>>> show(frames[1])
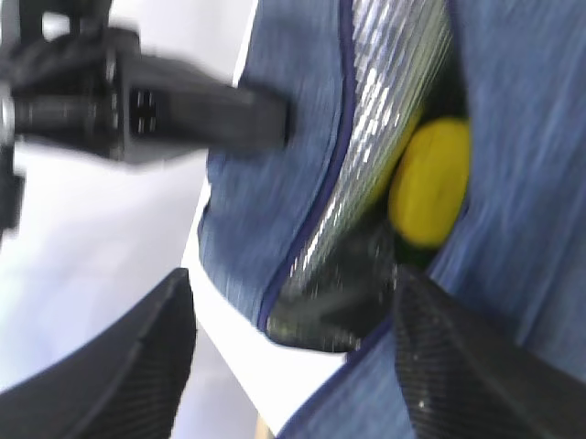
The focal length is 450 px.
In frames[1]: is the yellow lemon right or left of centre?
right
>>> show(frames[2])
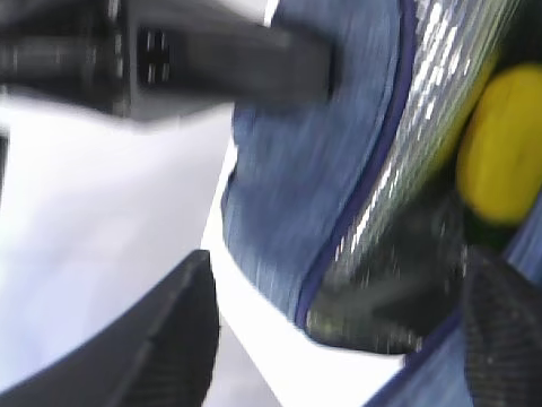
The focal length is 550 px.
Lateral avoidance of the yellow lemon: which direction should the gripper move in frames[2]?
left
